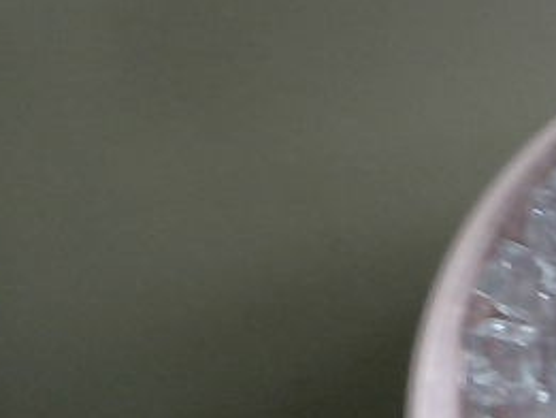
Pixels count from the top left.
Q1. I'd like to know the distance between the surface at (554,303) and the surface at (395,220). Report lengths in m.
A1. 0.074

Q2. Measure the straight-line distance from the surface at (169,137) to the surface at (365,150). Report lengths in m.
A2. 0.069

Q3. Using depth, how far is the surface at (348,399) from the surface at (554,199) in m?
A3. 0.112

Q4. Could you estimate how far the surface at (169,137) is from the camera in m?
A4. 0.353

